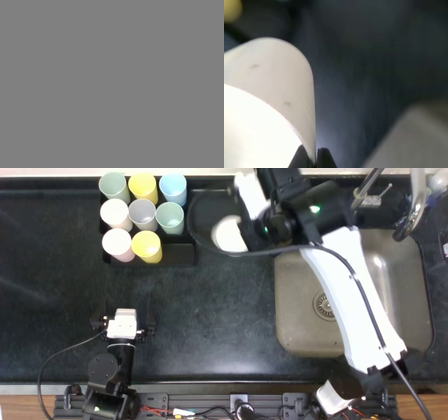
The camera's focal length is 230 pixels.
> What distance separates the tilted white plastic cup near (x=231, y=133) from the camera, in mm? A rough figure will do.
Close to 118 mm.
> Estimate how far from the lens the spot at pixel (x=413, y=2) is. I need it in mm. A rough figure will do.
319 mm.
> Please verify whether the lens is less than 200 mm from the spot at pixel (x=360, y=68). Yes or no?
No
> Is the spot at pixel (x=262, y=30) more remote from the camera than the spot at pixel (x=225, y=147)? Yes or no?
Yes
